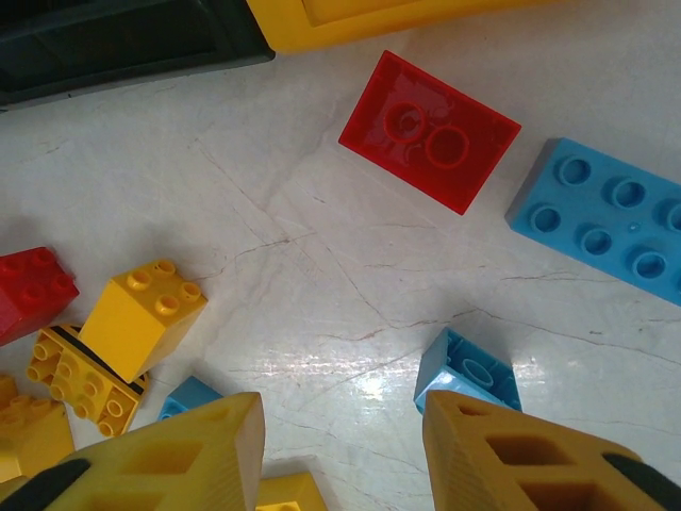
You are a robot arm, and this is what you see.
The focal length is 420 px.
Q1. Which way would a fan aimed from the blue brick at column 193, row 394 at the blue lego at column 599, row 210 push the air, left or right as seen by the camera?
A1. Right

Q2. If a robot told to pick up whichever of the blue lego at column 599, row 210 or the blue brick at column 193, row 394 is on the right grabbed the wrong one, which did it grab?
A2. The blue brick

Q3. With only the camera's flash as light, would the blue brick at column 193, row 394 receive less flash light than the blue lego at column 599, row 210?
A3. Yes

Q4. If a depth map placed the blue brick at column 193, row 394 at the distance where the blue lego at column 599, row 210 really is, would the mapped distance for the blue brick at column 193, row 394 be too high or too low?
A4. Too low

